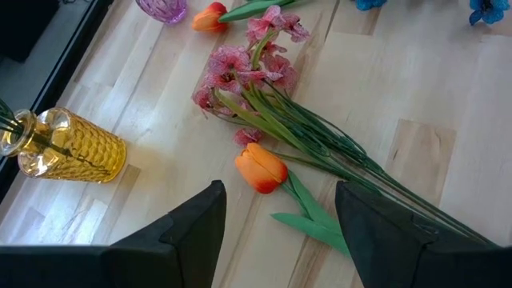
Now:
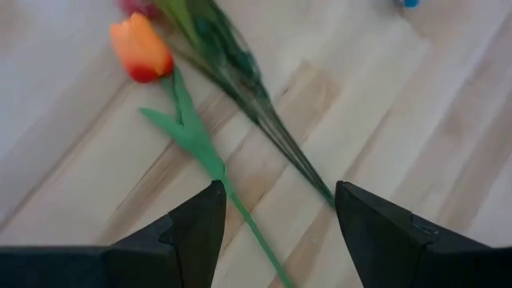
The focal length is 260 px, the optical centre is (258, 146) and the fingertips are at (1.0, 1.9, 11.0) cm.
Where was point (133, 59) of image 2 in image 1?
[257, 178]
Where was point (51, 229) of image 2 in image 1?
out of view
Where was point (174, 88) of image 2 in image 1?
[293, 188]
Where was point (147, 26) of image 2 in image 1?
[259, 149]
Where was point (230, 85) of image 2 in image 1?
[339, 169]
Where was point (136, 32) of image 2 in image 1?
[254, 157]
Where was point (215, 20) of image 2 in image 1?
[307, 121]
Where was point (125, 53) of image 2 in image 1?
[250, 175]
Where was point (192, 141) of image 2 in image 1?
[324, 231]
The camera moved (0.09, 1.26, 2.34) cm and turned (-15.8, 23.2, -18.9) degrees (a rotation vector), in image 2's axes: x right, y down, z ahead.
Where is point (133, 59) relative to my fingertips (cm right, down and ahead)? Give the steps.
Same point in image 1: (257, 178)
Lens distortion: small
With the camera's turn undone = (257, 178) rotated by (15.8, -23.2, 18.9) degrees = (147, 85)
Parallax in y = 85 - 59 = 26 px
Pixels from centre = 85 - 146 = -61 px
Depth = (focal length · move down - pixels from centre · move ahead) / parallax = (260 · 1.26 - (-61) · 2.34) / 26 = (327.6 - (-142.74)) / 26 = 470.34 / 26 = 18.1 cm
Right of the camera = (x - centre x) · depth / focal length = (133 - 258) · 18.1 / 260 = -8.7 cm
Down from the camera = (y - centre y) · depth / focal length = (59 - 146) · 18.1 / 260 = -6.1 cm
Offset = (right, down, depth) - fingertips = (-8.7, -6.1, 18.1) - (1.0, 1.9, 11.0) = (-9.7, -8.0, 7.1) cm
Is that point where the fingertips would close? no
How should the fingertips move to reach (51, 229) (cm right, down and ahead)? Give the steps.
Same point in image 1: out of view, so can't triangulate
Estimated depth ≈ 18.8 cm
Right of the camera ≈ -15.2 cm
Down from the camera ≈ 6.1 cm
Offset = (right, down, depth) - fingertips = (-15.2, 6.1, 18.8) - (1.0, 1.9, 11.0) = (-16.2, 4.2, 7.8) cm
Is that point where the fingertips would close? no
